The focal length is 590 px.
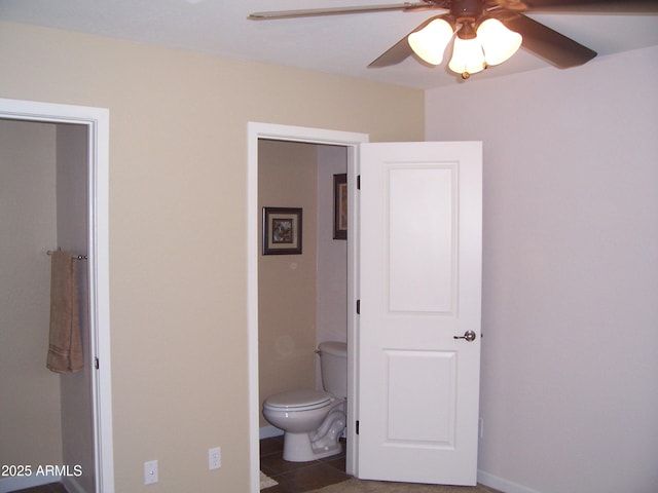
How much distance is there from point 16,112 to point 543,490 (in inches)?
125

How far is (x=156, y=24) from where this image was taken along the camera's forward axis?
2467mm

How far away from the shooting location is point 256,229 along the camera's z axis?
3.09 m

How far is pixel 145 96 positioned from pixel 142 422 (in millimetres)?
1532

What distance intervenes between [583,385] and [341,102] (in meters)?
2.00

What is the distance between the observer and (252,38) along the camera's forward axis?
267 centimetres

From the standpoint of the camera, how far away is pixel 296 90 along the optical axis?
321 cm

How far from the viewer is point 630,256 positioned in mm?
2842

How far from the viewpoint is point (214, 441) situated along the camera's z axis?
3.00 metres

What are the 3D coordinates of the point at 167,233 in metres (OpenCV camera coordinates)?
(-0.78, -0.06, 2.83)

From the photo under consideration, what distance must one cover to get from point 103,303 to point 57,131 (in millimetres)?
1467

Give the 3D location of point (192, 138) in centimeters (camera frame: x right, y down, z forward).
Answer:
(-67, -53, 289)

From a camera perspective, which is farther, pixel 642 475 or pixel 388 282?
pixel 388 282

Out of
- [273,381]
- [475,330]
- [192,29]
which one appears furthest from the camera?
[273,381]

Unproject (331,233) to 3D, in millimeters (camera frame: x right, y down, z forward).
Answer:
(19, -96, 4395)

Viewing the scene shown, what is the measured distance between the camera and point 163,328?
2836mm

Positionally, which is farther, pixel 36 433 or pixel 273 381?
pixel 273 381

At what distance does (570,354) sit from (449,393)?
27.3 inches

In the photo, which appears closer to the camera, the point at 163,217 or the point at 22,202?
the point at 163,217

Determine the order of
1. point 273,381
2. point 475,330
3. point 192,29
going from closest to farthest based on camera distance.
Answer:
point 192,29 < point 475,330 < point 273,381

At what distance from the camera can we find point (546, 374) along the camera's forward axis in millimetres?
3174

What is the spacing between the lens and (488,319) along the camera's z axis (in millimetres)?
3455

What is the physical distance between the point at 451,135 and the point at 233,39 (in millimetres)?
1541
